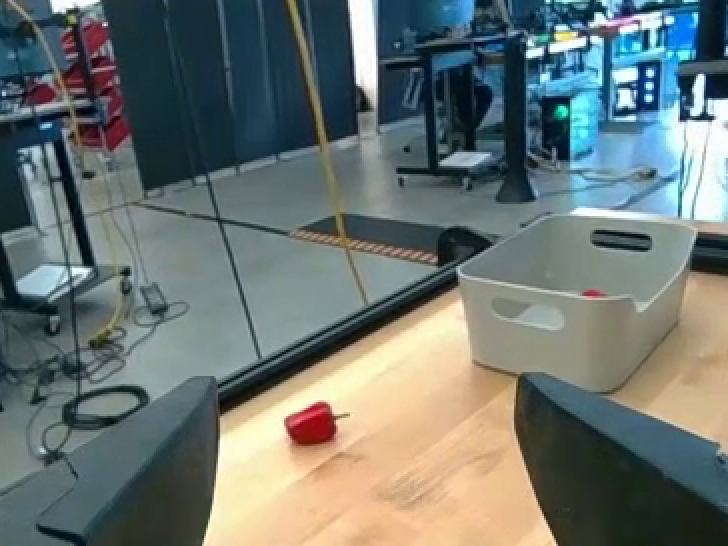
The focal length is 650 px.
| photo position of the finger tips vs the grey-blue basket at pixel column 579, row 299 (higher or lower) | lower |
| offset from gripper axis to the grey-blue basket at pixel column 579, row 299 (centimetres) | right: 18.6, then down: 10.5 |
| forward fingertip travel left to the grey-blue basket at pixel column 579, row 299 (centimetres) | 33.9 |
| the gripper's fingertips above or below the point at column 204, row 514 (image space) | above |
